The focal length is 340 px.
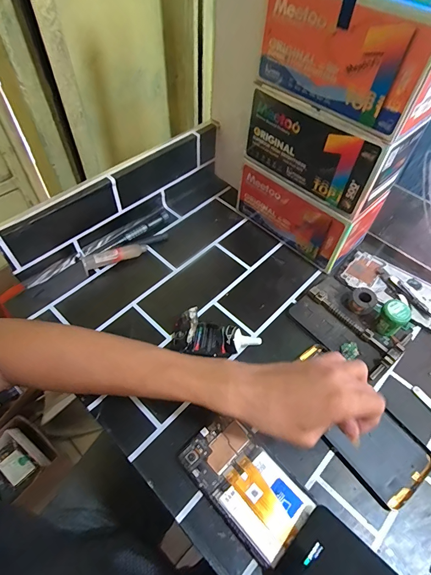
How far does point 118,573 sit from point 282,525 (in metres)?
0.226

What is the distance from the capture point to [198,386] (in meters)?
0.295

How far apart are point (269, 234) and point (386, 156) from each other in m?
0.207

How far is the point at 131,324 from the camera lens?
0.427 meters

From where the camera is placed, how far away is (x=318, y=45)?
1.065 feet

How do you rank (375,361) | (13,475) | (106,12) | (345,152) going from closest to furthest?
(345,152)
(375,361)
(106,12)
(13,475)

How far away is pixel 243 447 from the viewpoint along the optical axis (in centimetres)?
34.5

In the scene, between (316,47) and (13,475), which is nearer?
(316,47)

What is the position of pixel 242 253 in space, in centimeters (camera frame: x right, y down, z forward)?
(3.9, -5.0, 49.9)

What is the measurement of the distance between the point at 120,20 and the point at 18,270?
2.081ft

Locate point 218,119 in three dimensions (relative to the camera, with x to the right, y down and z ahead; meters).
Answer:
(0.005, -0.256, 0.525)

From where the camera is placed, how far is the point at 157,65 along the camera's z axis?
861 millimetres

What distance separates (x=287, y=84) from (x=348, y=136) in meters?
0.089

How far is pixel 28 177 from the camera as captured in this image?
0.916 m

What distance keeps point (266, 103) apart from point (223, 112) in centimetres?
14.0

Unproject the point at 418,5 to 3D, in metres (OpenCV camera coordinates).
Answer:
(0.157, -0.218, 0.266)

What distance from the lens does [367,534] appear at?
12.27 inches

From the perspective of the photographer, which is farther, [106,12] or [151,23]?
[151,23]

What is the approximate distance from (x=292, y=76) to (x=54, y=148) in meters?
0.625

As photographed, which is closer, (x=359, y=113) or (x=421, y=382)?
(x=359, y=113)

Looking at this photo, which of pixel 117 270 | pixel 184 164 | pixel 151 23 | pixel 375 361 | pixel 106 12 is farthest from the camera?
pixel 151 23

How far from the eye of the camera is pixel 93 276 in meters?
0.460

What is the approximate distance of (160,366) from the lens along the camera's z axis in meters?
0.302
